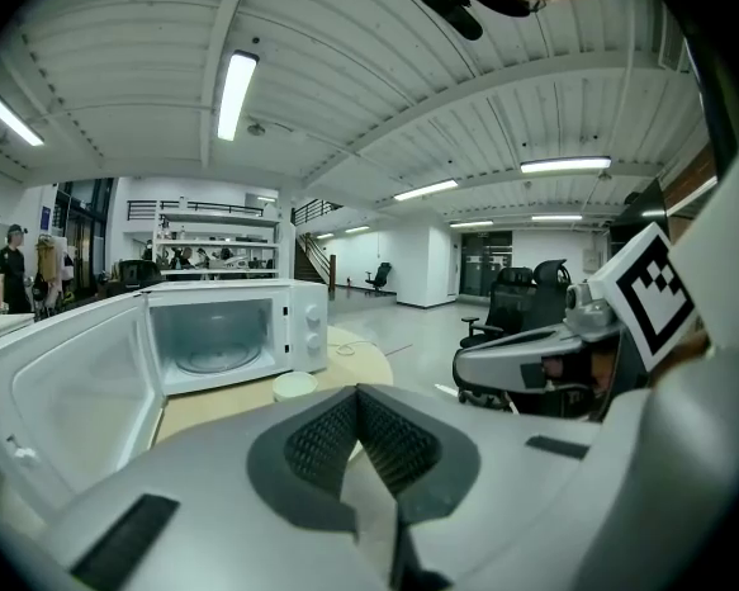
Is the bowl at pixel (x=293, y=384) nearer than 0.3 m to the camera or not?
no
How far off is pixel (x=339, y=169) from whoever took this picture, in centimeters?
Looks like 288.0 cm.
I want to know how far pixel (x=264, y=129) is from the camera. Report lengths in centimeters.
Maybe 147.9 cm.
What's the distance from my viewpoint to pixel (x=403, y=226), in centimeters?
Somewhere near 555.4 cm.
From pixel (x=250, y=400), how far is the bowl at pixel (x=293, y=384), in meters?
My estimate is 0.115 m.
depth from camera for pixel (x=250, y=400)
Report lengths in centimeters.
It's about 36.5 cm away.
